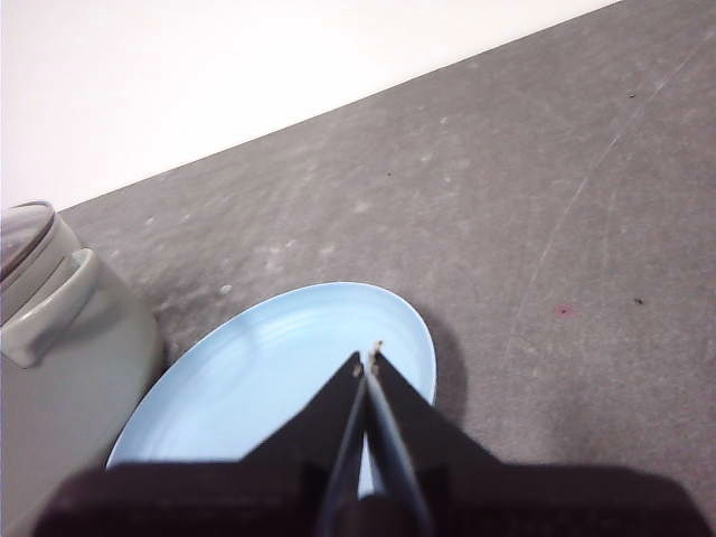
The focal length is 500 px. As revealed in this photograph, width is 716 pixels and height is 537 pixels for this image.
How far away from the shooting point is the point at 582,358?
0.827 feet

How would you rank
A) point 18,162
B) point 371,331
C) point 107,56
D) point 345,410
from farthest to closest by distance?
1. point 18,162
2. point 107,56
3. point 371,331
4. point 345,410

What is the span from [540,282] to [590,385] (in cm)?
8.0

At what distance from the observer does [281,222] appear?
52.3cm

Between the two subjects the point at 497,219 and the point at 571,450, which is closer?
the point at 571,450

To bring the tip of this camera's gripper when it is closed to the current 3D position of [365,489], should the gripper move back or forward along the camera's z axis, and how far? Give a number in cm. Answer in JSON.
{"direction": "forward", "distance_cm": 9.1}

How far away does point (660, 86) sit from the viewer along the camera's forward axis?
42.5 cm

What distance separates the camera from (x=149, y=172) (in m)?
0.899

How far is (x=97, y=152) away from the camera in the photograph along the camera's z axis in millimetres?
884

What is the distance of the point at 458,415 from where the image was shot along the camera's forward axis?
0.836 ft

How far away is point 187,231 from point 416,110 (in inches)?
12.43

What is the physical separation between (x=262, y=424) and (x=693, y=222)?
0.911 ft

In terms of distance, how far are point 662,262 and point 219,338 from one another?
28.1 centimetres

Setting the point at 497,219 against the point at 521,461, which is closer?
the point at 521,461

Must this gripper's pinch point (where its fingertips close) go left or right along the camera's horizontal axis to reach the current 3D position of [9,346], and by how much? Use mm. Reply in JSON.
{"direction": "left", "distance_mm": 180}

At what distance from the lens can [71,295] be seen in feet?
0.864

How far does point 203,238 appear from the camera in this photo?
1.874ft

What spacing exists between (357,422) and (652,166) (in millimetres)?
330

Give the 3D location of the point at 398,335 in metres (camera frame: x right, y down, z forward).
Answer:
(0.019, 0.041, 0.303)

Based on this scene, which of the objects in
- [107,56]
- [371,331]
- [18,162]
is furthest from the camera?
[18,162]

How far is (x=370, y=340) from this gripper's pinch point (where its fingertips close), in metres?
0.184

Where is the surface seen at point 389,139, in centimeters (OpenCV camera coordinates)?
(2.6, -14.8, 58.3)

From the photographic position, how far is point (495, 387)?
0.259m

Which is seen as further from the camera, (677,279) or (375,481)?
(677,279)

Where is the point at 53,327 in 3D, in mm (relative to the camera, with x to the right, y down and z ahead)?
(-161, 31, 261)

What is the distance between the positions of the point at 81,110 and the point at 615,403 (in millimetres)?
902

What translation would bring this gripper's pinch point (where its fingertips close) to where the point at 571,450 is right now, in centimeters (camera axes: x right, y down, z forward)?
(8.8, 5.3, 8.5)
